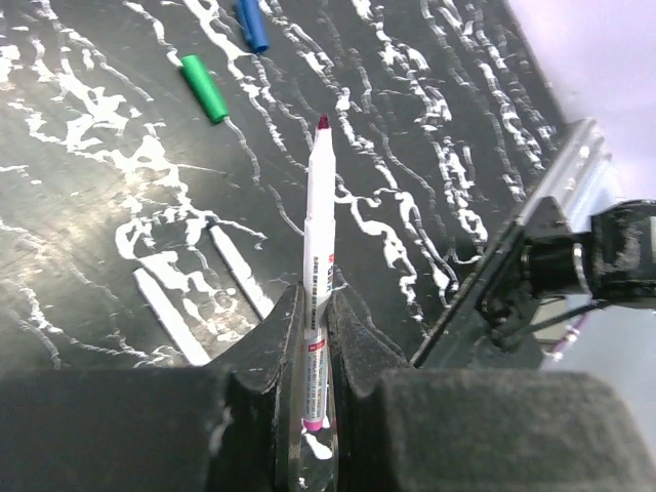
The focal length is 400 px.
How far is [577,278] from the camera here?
376 mm

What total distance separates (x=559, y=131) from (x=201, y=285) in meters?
0.510

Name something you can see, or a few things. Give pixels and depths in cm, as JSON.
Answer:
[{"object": "green cap", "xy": [203, 86], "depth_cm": 25.3}, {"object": "black bench", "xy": [93, 196], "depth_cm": 22.0}, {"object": "white pen", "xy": [319, 236], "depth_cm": 12.8}, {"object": "blue cap", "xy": [253, 25], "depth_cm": 28.0}]

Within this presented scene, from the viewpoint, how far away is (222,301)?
0.824 ft

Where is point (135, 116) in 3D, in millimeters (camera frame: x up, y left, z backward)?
(79, 110, -238)

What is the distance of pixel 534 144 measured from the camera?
1.594 feet

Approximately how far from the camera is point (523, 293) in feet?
1.374

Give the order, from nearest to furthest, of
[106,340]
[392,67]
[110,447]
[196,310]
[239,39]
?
[110,447] < [106,340] < [196,310] < [239,39] < [392,67]

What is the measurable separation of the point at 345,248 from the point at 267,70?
0.471 ft

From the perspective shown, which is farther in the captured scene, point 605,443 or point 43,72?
point 43,72

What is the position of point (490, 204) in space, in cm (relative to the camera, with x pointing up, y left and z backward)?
(4.6, -17.8, -41.9)

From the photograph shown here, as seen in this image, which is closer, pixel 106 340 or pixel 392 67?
pixel 106 340

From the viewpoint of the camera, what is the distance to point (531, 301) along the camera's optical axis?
1.399 ft

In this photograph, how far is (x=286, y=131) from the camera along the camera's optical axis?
294mm

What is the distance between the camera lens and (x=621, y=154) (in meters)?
0.574

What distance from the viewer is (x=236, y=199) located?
265 millimetres

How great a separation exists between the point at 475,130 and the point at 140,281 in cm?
35.9

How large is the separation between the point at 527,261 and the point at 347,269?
0.221 meters
